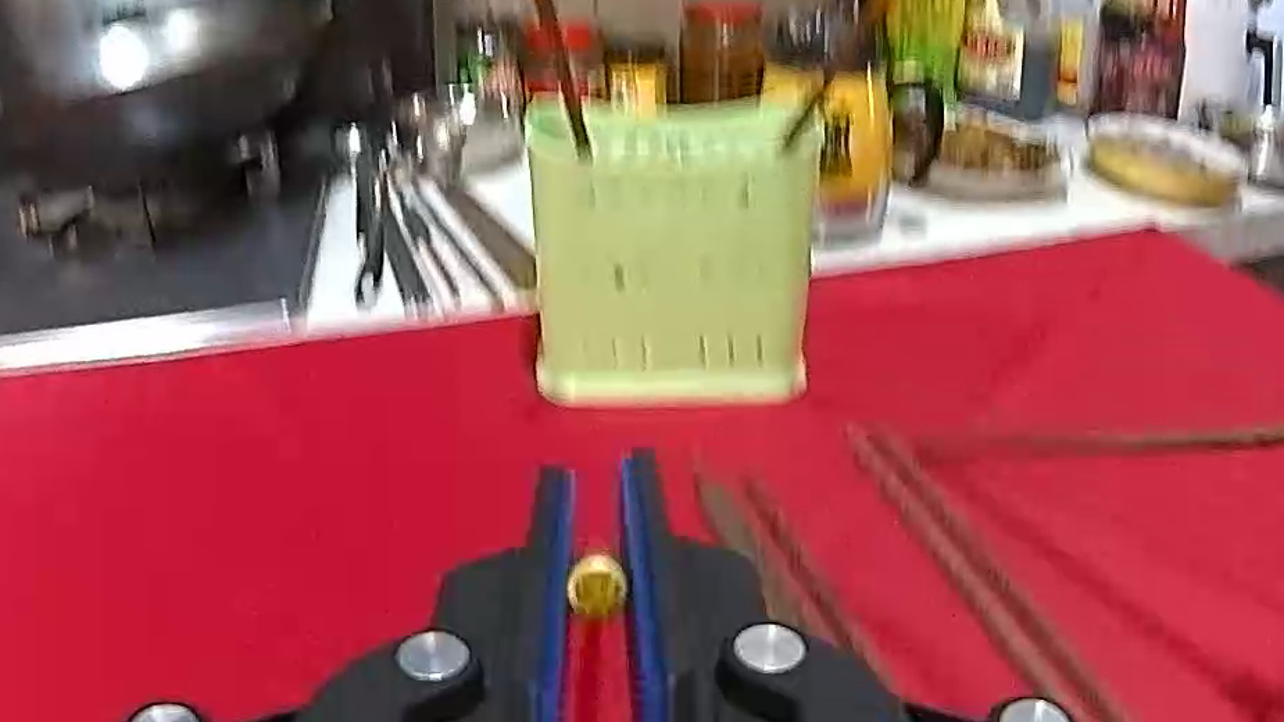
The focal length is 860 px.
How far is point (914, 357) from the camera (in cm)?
46.0
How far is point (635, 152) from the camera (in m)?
0.462
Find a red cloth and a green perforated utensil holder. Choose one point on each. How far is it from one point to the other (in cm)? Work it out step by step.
Red cloth: pixel (21, 560), depth ≈ 31.4 cm
Green perforated utensil holder: pixel (676, 240), depth ≈ 40.1 cm
Difference in the image plane ≈ 33.4 cm
Depth difference = 40.1 - 31.4 = 8.7 cm
Distance = √(difference in the image plane² + depth difference²) = √(33.4² + 8.7²) = 34.5 cm
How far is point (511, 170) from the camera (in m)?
0.786
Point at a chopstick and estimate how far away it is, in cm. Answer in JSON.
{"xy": [993, 597], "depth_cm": 29.6}
